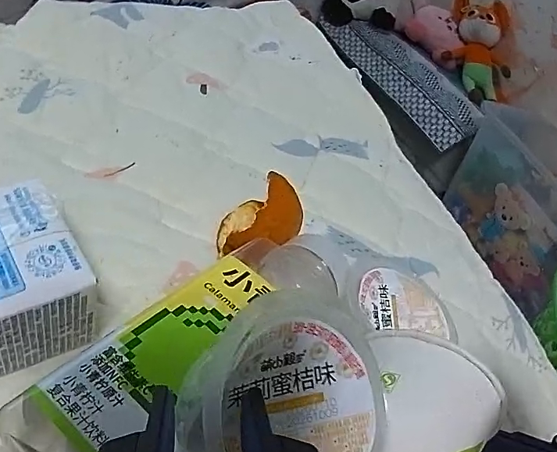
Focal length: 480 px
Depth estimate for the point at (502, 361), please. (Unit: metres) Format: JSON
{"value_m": 0.277}
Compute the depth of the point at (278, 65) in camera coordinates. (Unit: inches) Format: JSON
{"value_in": 17.1}
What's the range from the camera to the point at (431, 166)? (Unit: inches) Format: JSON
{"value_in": 41.6}
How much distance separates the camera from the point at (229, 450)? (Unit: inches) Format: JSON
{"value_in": 4.4}
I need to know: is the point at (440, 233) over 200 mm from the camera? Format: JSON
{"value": true}
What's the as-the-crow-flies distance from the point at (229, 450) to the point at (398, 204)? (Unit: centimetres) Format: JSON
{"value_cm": 27.0}
